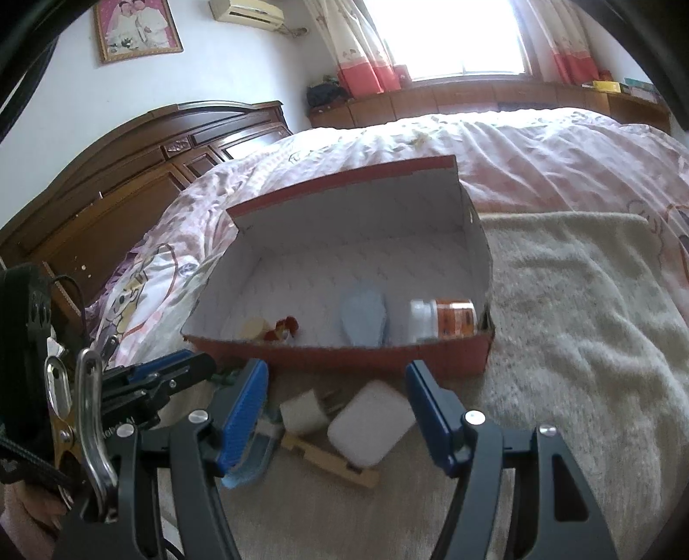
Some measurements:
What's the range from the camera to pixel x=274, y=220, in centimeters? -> About 31.1 cm.
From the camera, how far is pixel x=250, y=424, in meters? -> 0.082 m or so.
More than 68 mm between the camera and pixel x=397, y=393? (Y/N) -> Y
